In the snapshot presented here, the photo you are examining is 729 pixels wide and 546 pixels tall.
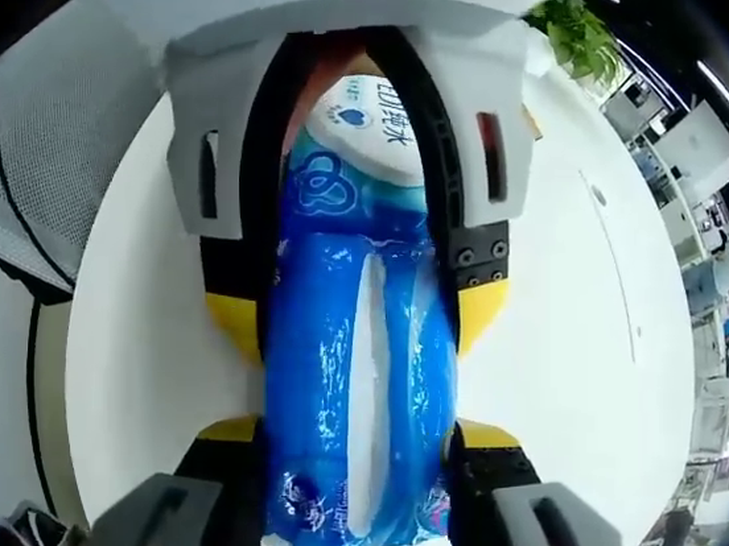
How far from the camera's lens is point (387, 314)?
95 mm

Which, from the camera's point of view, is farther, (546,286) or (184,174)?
(546,286)

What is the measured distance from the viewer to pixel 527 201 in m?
0.239

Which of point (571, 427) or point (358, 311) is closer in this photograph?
point (358, 311)

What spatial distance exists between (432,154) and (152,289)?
16.7 cm

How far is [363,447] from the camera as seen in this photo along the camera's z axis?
74mm

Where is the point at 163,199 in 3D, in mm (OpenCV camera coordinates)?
(-143, -55, 157)

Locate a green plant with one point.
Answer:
(576, 36)

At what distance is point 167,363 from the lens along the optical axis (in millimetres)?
122

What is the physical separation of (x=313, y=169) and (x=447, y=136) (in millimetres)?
71

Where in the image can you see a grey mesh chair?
(41, 148)

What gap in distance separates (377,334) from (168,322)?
0.125m

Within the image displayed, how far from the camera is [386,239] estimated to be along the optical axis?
120mm

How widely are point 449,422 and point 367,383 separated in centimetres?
3.4

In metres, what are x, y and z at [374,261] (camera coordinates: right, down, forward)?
(0.004, -0.004, 0.102)

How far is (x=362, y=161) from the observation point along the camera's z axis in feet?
0.390

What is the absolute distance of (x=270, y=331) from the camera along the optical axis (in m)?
0.098

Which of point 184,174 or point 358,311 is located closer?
point 184,174

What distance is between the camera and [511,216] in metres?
0.077
